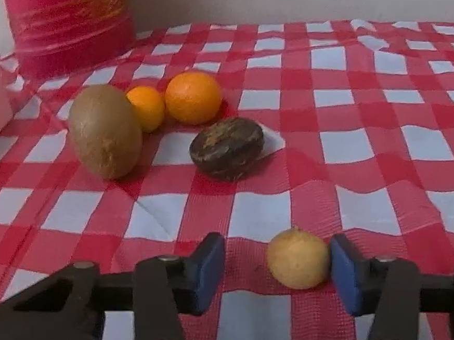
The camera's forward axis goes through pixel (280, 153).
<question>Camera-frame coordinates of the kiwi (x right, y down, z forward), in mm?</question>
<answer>(-93, -10, 197)</answer>
